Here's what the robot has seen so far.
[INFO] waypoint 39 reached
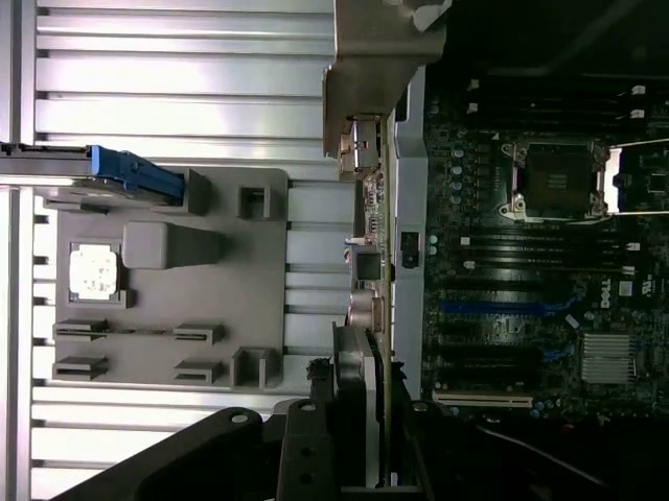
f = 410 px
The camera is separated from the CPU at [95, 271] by 38 cm.
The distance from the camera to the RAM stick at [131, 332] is 38 cm.
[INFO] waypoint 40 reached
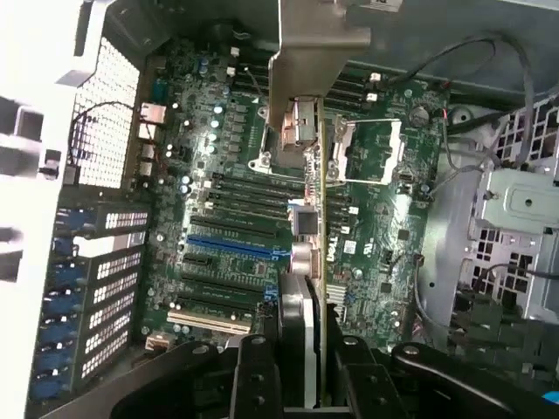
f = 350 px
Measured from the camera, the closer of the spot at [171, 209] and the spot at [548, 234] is the spot at [548, 234].
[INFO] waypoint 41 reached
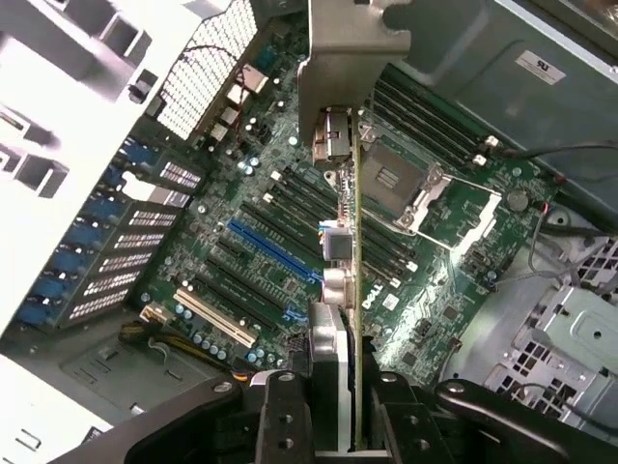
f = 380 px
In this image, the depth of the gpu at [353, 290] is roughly 13 cm.
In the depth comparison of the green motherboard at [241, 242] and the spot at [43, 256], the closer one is the spot at [43, 256].
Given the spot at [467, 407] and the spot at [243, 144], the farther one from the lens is the spot at [243, 144].
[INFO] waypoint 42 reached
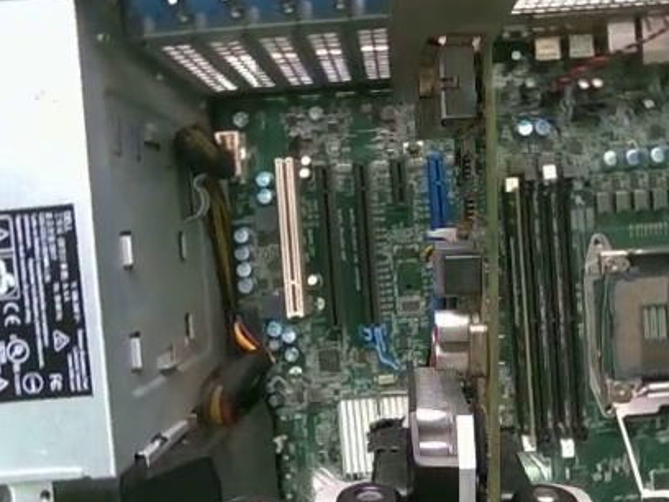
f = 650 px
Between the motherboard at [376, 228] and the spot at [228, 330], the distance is 10 cm.
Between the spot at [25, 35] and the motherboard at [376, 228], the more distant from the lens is the motherboard at [376, 228].
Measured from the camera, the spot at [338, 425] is 36 cm away.
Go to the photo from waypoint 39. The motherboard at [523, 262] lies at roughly 37 cm from the camera.
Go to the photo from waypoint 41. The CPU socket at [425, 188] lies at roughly 36 cm from the camera.
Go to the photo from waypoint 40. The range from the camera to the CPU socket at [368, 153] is 36 cm.
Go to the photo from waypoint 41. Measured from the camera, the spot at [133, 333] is 30 cm away.
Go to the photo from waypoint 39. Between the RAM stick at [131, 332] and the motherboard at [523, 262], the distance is 37 cm.
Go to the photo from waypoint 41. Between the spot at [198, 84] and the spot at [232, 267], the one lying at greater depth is the spot at [232, 267].
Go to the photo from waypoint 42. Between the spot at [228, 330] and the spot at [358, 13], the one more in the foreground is the spot at [358, 13].
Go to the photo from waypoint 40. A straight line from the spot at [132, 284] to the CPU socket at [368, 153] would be 28 cm long.
